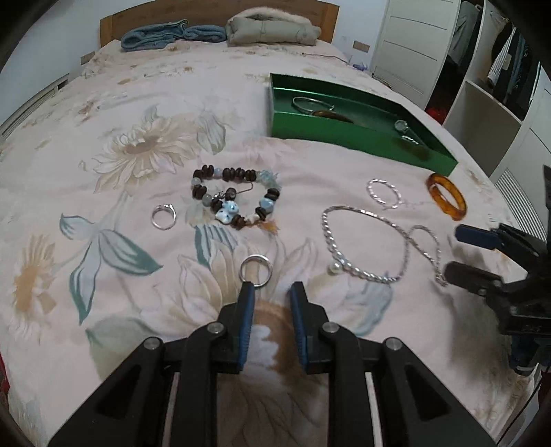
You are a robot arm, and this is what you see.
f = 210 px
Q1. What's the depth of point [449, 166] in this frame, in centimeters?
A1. 23.4 cm, roughly.

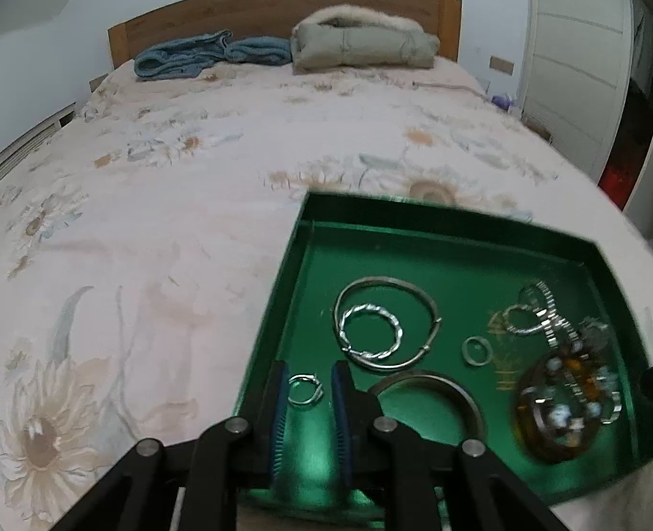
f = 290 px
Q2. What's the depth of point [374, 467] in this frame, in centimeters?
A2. 6.2 cm, roughly.

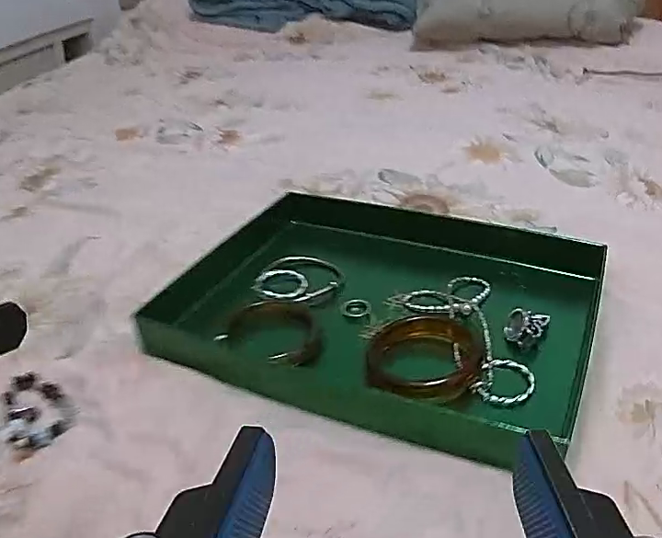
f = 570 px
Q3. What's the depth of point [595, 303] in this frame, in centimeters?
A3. 36.6 cm, roughly.

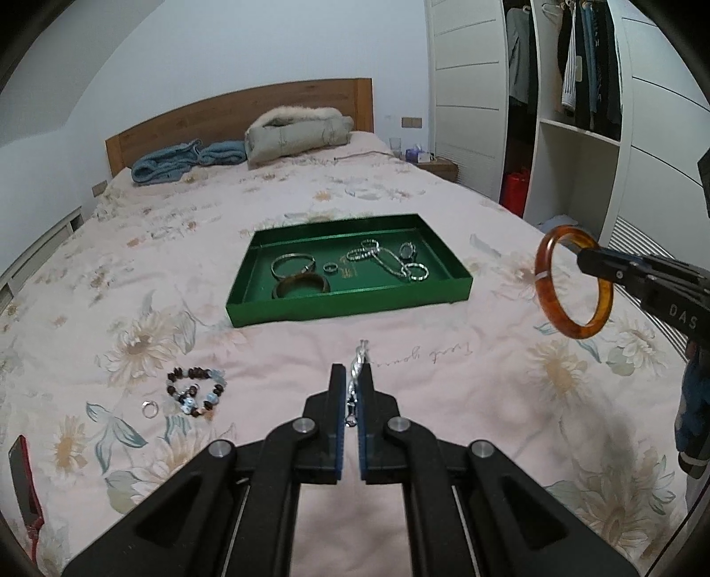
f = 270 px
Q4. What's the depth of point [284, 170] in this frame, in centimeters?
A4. 101.8 cm, roughly.

